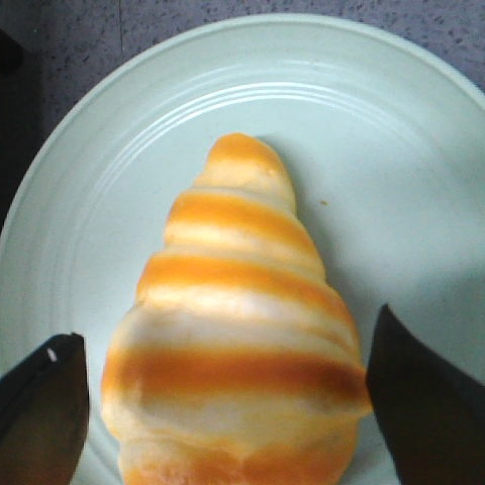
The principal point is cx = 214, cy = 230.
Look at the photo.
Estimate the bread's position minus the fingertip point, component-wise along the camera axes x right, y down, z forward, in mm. 1, 6, 9
